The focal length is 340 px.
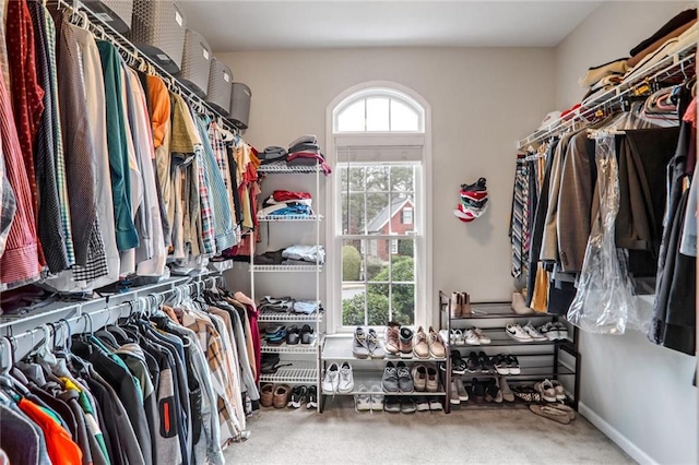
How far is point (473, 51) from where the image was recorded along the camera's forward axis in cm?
270

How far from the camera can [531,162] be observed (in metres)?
2.34

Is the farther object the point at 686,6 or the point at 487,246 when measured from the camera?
the point at 487,246

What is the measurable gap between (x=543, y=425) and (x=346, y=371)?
1290mm

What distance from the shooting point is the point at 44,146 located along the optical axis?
2.68ft

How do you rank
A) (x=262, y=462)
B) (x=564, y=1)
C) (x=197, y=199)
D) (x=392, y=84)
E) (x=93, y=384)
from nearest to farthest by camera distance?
1. (x=93, y=384)
2. (x=197, y=199)
3. (x=262, y=462)
4. (x=564, y=1)
5. (x=392, y=84)

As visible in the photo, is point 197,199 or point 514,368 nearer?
point 197,199

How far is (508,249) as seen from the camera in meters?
2.70

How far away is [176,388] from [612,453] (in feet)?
7.52

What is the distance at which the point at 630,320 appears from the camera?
149 centimetres

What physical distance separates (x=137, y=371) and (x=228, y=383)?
2.13ft

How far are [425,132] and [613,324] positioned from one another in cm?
180

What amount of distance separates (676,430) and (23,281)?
8.48 ft

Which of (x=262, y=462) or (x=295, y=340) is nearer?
(x=262, y=462)

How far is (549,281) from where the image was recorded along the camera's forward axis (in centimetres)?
182

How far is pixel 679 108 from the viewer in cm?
121

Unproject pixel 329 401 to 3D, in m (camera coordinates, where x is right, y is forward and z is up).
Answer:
(-0.15, 2.47, -1.21)

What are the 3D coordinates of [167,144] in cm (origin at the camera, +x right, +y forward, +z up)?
(-72, 136, 35)

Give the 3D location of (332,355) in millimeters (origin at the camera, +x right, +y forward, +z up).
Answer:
(-117, 2377, -849)

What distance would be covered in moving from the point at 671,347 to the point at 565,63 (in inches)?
88.8

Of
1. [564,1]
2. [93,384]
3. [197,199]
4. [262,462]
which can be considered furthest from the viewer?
[564,1]

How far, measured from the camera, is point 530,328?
2514 millimetres

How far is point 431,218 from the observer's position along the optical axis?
2.71 metres
